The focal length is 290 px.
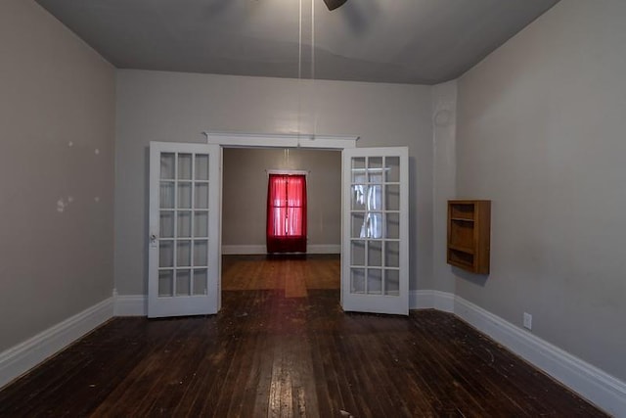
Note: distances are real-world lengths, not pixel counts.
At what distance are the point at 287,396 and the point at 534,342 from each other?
2010 mm

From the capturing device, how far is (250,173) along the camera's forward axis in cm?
767

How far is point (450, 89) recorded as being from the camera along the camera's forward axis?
349 centimetres

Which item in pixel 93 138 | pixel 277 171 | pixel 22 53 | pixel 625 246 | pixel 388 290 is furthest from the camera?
pixel 277 171

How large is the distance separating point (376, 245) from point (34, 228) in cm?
322

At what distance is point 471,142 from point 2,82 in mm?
4040

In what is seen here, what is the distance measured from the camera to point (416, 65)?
3098 mm

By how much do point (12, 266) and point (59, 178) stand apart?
0.79 meters

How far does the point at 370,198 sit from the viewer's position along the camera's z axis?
3523 millimetres

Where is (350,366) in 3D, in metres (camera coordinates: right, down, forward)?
(0.29, 1.23, 2.27)

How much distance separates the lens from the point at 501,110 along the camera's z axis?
2.77 m

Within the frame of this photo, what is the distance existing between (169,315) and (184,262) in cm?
59

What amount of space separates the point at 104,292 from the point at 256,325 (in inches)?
66.4

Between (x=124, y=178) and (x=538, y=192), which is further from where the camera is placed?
(x=124, y=178)

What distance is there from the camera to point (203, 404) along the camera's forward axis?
182 cm

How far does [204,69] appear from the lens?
325 centimetres

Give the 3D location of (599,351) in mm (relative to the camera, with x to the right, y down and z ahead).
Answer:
(1853, 925, 1886)

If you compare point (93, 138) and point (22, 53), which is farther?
point (93, 138)

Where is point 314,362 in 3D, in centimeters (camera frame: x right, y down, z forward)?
(1, 123, 232)

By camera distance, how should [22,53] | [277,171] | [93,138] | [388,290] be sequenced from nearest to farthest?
1. [22,53]
2. [93,138]
3. [388,290]
4. [277,171]

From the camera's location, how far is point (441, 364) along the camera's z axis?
7.59 feet

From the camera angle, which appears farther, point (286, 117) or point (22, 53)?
point (286, 117)

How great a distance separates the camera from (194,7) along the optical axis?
7.39ft
